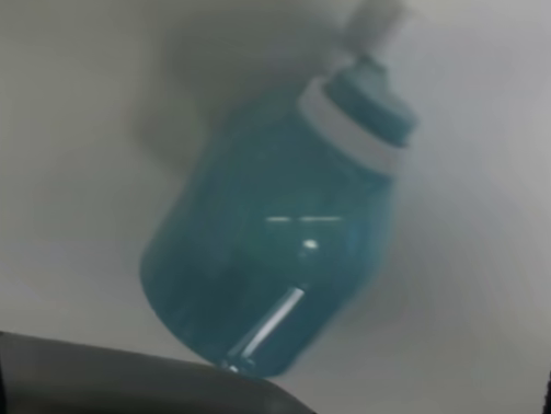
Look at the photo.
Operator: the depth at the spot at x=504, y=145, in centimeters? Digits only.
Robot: 24.7
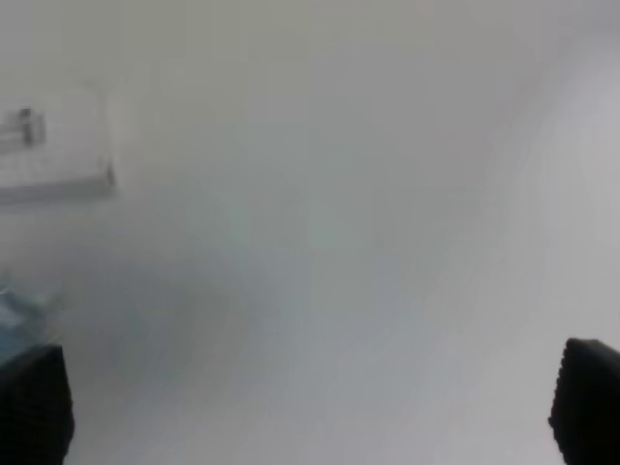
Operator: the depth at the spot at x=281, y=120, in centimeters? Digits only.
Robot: 43.2
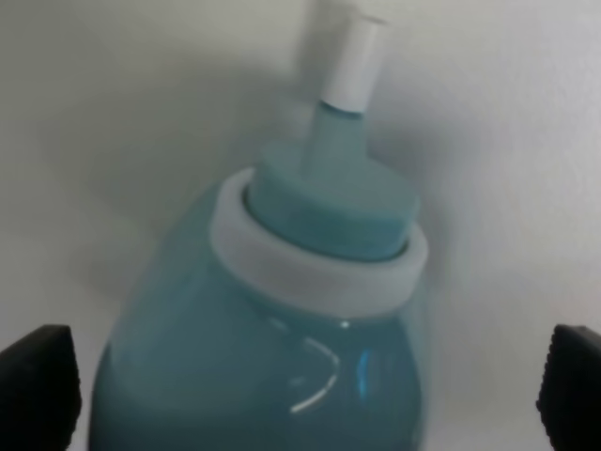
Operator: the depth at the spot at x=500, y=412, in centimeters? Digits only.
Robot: 18.2
